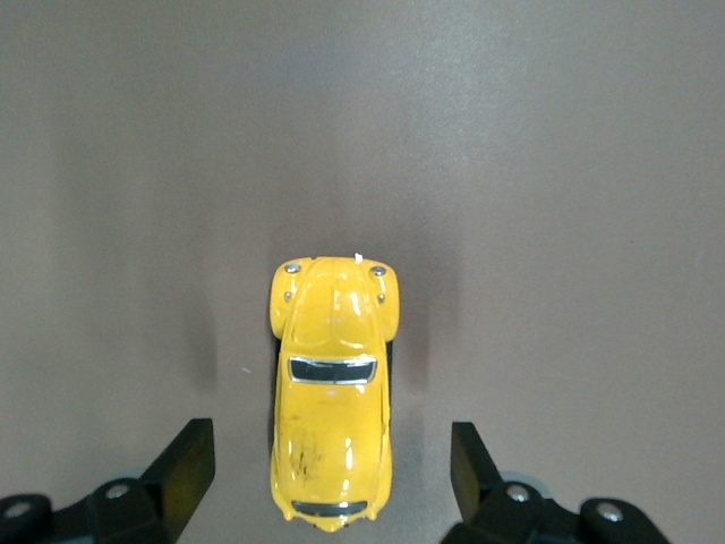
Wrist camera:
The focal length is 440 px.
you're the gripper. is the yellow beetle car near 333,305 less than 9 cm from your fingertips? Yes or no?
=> yes
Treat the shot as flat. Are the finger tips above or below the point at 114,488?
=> above
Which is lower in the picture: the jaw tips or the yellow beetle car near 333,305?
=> the jaw tips
